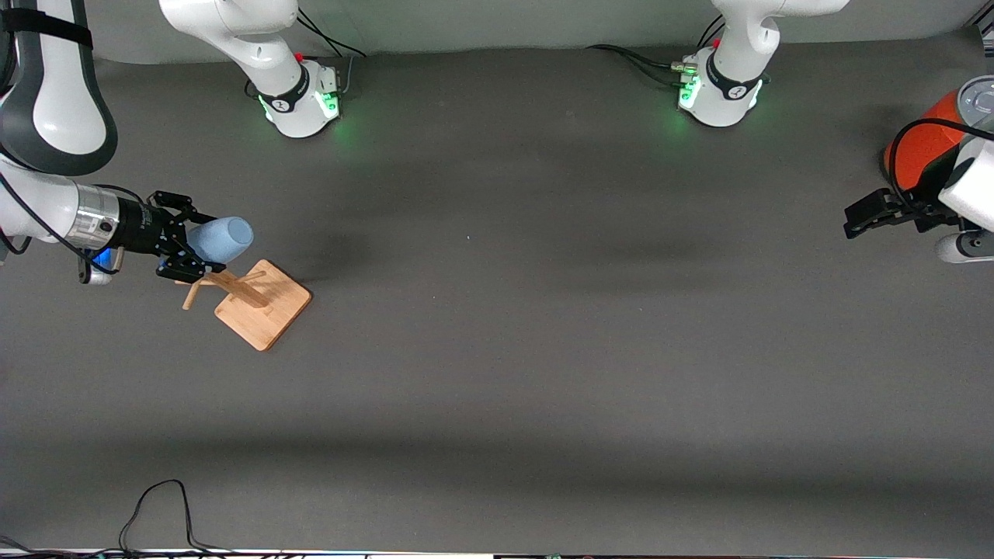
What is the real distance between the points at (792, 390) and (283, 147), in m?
1.270
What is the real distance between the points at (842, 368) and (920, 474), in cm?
21.9
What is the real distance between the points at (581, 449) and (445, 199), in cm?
62.4
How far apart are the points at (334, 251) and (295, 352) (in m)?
0.240
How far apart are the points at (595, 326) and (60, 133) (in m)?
0.893
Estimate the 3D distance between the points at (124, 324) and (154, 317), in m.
0.066
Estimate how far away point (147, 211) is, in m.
0.729
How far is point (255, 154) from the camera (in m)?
1.257
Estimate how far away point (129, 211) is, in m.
0.703
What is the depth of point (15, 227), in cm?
59.8
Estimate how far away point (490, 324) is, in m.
1.077
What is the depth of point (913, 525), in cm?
91.1
